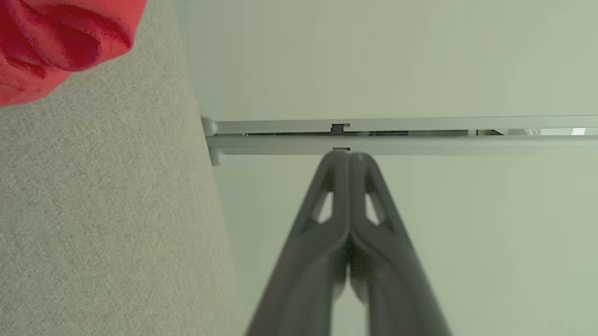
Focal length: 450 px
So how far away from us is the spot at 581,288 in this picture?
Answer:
~989 millimetres
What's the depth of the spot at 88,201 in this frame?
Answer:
~274 millimetres
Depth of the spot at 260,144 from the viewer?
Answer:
~896 millimetres
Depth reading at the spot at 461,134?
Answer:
~838 millimetres
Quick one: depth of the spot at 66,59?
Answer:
~183 millimetres
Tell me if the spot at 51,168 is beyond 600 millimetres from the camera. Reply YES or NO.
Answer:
NO
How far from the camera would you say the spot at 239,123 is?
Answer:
~881 millimetres
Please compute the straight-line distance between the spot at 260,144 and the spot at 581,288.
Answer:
~798 millimetres
